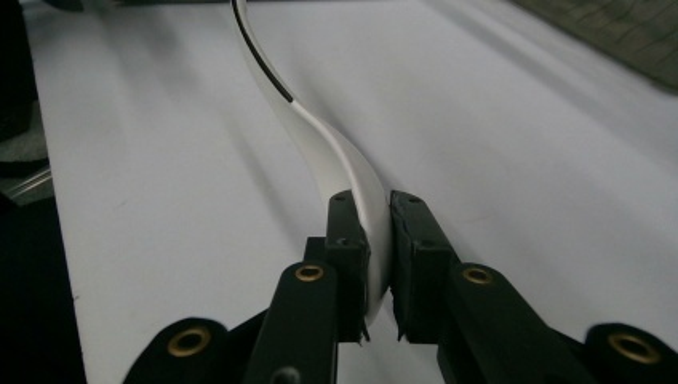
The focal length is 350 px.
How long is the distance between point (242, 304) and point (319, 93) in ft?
0.369

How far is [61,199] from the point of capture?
183 mm

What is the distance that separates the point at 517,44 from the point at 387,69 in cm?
6.7

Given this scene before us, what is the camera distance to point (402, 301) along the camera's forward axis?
7.9 cm

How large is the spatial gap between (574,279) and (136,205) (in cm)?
19.2

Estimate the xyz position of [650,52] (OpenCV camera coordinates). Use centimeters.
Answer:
(13.1, -5.9, 14.6)

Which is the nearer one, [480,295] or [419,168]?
[480,295]

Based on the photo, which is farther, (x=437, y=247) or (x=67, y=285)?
(x=67, y=285)

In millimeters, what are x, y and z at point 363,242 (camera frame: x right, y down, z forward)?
(6, 11, 77)

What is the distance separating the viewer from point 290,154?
17.0 centimetres

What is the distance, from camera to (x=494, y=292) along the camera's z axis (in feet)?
0.209

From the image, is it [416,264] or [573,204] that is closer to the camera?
[416,264]

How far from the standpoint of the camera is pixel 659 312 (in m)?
0.112

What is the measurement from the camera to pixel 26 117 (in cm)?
125.3

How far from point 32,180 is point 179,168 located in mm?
1254

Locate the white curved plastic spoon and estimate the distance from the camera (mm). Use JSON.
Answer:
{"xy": [336, 151], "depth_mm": 112}

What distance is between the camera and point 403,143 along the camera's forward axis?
0.161 meters

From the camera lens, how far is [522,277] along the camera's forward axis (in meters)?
0.124
